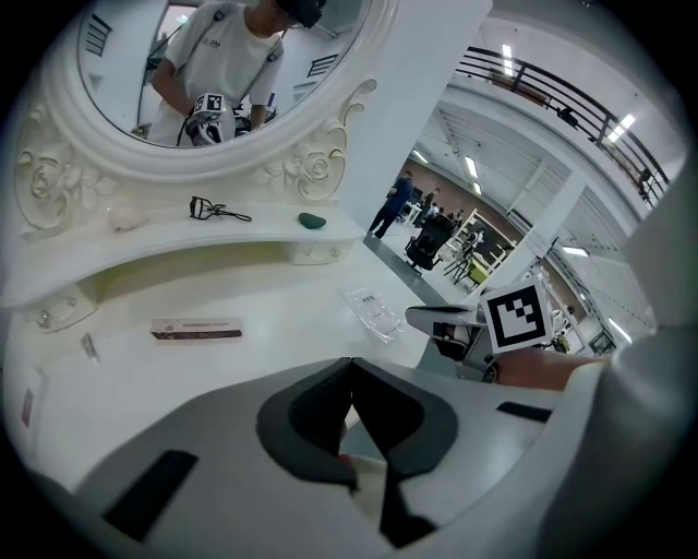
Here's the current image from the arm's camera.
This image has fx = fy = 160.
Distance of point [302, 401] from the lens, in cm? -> It's 6.0 cm away.
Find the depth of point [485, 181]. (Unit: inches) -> I'd say 135.6 in.
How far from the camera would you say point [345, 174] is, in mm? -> Close to 370 mm.
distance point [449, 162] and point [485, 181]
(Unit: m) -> It's about 1.167 m.
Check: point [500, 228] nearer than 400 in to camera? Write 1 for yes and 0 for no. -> 1
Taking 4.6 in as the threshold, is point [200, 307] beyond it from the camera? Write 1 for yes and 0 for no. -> 1
